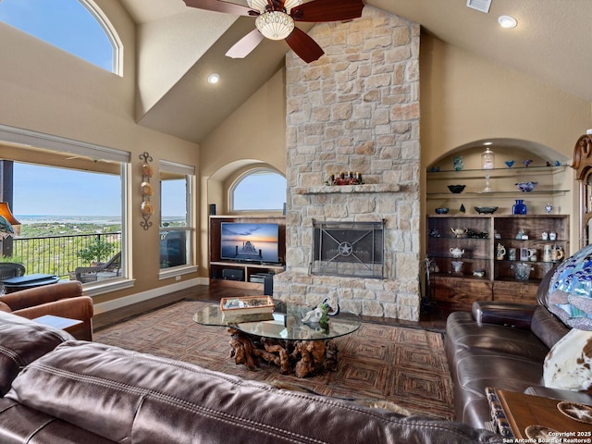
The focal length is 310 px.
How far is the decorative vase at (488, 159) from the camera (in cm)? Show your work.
Endpoints: (488, 146), (488, 169)
Physical size ≈ 31.3 cm
Apparent size = 169 - 146 = 23 px
Depth = focal length * physical size / apparent size = 310 * 31.3 / 23 = 421.9 cm
